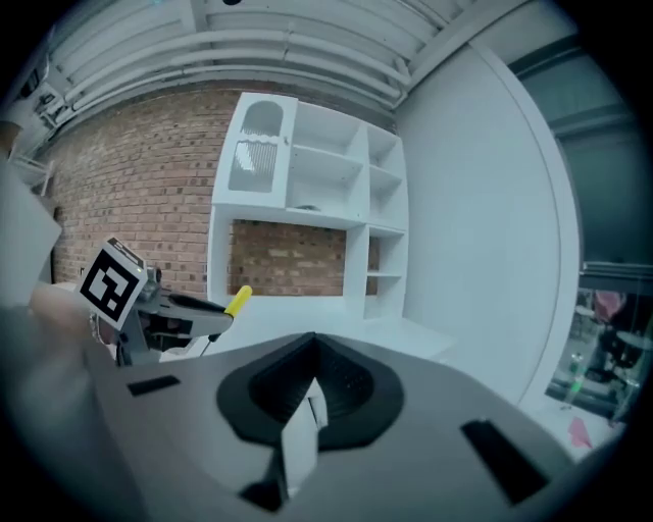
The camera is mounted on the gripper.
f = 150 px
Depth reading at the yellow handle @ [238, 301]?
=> 20.3 centimeters
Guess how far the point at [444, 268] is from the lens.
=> 79.5 centimeters
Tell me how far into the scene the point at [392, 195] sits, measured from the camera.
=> 88.6 centimeters
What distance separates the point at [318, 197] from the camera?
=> 88.7 centimeters
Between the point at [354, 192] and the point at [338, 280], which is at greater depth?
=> the point at [338, 280]
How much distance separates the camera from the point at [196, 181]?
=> 72.4 centimeters
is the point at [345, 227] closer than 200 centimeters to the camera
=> yes
